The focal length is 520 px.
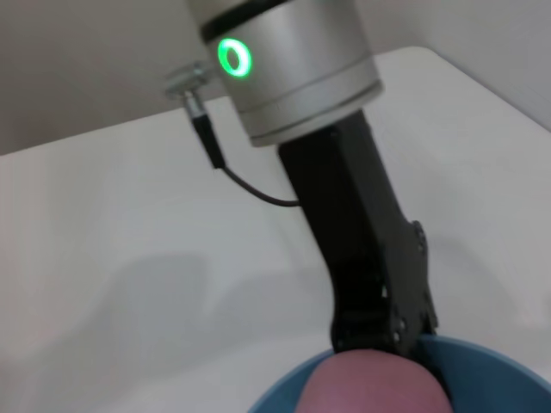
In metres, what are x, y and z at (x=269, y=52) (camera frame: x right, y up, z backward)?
(-0.004, 0.060, -0.201)

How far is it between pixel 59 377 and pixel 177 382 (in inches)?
3.68

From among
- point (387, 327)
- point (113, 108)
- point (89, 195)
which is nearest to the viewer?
point (387, 327)

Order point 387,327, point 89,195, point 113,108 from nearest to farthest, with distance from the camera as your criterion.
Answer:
point 387,327 → point 89,195 → point 113,108

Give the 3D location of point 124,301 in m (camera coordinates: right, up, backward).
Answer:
(-0.134, -0.080, -0.448)

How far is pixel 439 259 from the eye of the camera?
445mm

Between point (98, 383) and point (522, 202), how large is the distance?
1.294 feet

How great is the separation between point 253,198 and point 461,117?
261mm

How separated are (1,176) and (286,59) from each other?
52.9cm

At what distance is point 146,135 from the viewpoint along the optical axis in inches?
25.48

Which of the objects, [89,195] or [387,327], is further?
[89,195]

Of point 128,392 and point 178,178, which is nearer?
point 128,392

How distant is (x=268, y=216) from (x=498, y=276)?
21.2 cm

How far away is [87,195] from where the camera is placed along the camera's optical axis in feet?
1.866

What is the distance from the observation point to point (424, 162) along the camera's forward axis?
0.546 metres

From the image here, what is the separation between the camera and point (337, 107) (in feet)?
0.674

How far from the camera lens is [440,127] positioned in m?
0.589

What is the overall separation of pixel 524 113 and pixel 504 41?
0.081 m

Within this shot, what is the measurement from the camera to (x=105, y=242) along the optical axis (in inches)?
20.02

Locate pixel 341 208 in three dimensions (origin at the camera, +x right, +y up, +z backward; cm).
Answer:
(2.6, 0.0, -22.8)

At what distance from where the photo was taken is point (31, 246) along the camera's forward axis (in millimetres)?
517

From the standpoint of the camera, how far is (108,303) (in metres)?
0.450

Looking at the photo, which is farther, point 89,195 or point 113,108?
point 113,108
